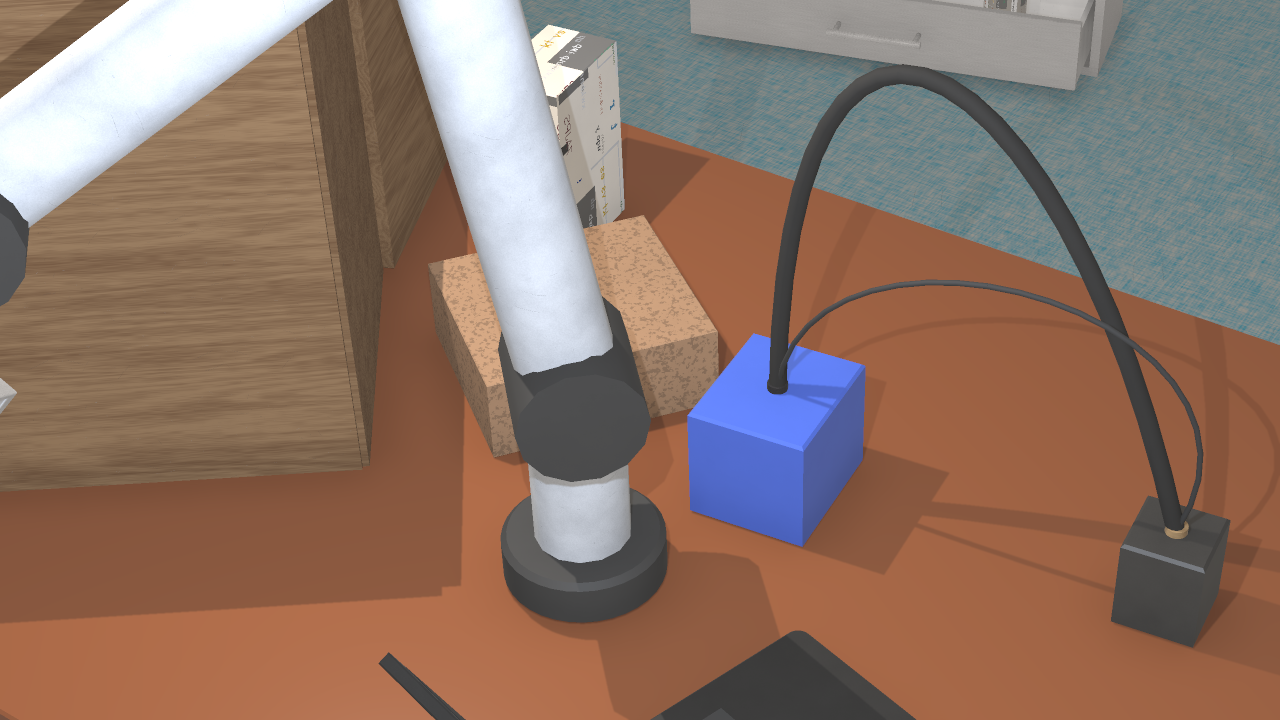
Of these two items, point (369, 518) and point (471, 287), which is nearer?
point (369, 518)

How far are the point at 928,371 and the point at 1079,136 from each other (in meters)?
1.646

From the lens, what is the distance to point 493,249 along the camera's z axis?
1.265m

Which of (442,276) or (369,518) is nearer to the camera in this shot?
(369,518)

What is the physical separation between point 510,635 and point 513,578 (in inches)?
1.46

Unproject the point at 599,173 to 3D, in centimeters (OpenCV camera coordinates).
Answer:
(-3.2, -14.6, 173.3)

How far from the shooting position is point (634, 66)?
337.1 centimetres

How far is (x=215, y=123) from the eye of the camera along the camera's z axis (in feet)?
4.494

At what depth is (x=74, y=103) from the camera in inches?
44.93

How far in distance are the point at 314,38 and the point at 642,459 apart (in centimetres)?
37.8

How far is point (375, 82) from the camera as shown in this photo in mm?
1643

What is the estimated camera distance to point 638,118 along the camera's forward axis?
325.1cm

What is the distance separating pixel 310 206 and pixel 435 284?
0.221 m

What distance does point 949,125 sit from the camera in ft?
10.513

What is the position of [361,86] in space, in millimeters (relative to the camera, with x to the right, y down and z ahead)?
(-206, -203, 1635)

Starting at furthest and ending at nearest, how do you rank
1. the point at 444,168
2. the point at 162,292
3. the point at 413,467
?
the point at 444,168, the point at 413,467, the point at 162,292

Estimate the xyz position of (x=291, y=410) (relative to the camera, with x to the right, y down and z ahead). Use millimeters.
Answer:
(-239, 35, 1511)

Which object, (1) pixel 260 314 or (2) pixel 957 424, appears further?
(2) pixel 957 424

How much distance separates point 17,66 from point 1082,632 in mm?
747

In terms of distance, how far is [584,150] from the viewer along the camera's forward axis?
1.698 m

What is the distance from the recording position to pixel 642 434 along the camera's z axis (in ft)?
4.390

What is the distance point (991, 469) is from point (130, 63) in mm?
675

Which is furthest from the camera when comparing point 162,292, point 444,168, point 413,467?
point 444,168
